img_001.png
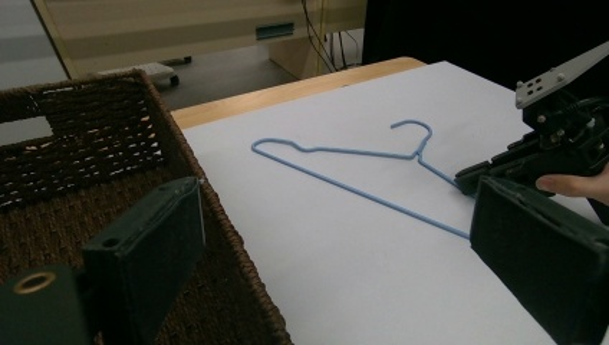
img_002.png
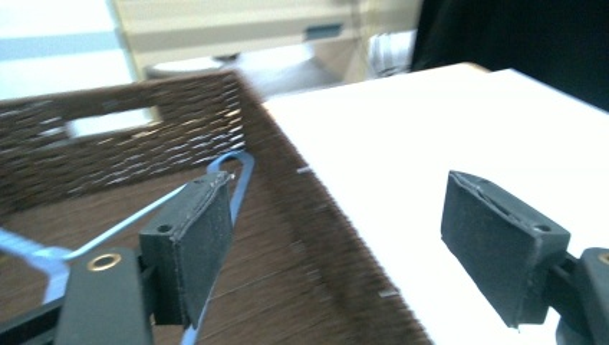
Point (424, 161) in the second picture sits 43 cm from the camera.
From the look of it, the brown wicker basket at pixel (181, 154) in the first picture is 22 cm from the camera.
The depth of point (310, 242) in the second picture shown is 27 cm.
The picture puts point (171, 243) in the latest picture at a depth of 7 cm.
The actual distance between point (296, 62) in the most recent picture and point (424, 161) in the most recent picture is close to 190 cm.
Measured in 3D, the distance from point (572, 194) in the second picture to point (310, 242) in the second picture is 36 cm.
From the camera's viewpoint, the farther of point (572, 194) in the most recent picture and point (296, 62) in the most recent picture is point (296, 62) in the most recent picture.
